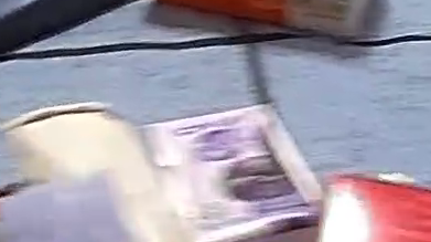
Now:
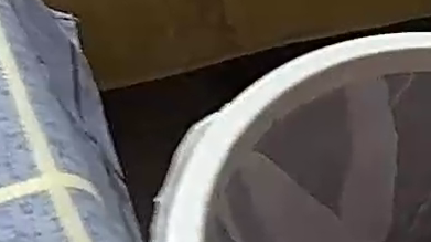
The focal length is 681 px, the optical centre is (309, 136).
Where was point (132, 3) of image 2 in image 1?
out of view
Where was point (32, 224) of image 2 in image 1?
out of view
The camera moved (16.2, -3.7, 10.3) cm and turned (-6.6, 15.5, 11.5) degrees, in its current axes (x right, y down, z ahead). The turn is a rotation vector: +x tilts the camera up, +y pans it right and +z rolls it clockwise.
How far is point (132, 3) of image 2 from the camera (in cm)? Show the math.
In image 1: out of view, so can't triangulate
Depth: about 62.1 cm
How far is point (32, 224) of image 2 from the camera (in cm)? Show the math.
In image 1: out of view, so can't triangulate
Depth: about 21.4 cm
